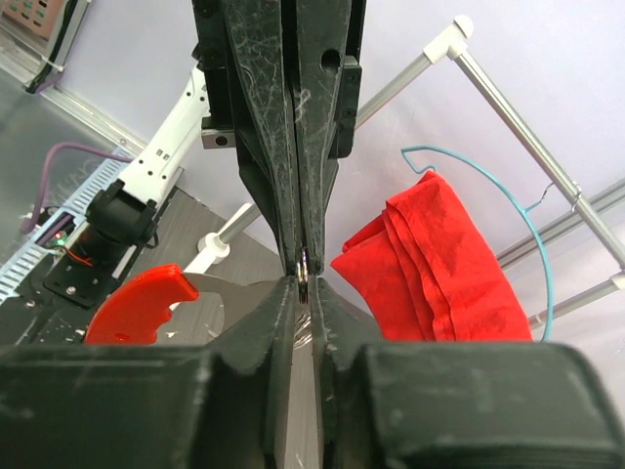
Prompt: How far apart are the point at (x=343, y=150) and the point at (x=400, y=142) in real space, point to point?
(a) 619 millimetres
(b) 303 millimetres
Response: a

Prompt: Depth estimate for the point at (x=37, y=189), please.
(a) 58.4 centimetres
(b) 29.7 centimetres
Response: a

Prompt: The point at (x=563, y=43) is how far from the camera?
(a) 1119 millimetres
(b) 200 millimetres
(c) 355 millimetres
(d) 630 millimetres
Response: d

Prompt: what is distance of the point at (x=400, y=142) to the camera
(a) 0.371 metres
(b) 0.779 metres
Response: b

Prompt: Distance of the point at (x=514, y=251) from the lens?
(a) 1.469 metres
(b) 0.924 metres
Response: b

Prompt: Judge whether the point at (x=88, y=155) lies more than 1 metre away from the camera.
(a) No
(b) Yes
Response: a

